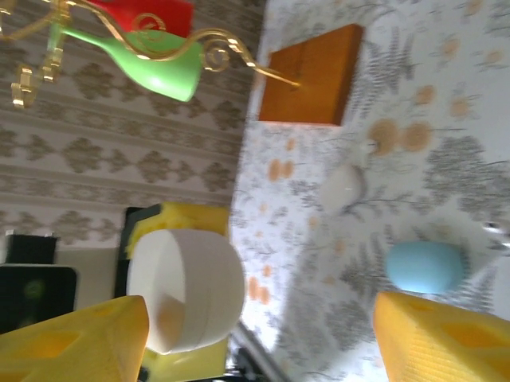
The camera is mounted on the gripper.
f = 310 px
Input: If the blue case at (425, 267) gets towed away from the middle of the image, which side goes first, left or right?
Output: right
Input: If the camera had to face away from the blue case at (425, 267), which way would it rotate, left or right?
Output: left
